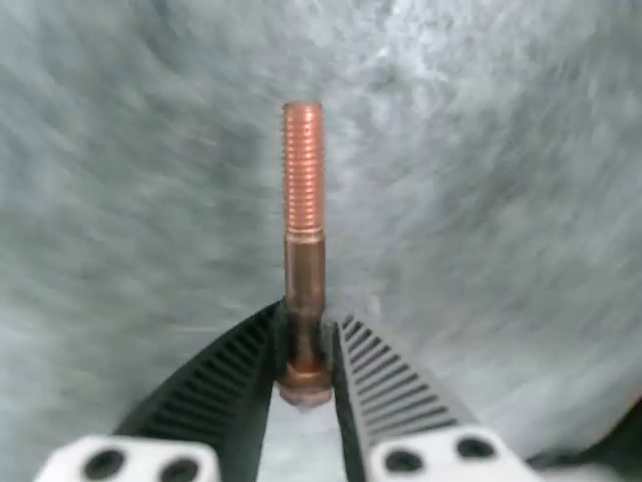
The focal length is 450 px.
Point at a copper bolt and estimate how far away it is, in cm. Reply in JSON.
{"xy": [306, 381], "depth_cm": 11.7}
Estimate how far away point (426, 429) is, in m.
0.08
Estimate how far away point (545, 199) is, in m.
0.13
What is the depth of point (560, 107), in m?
0.12
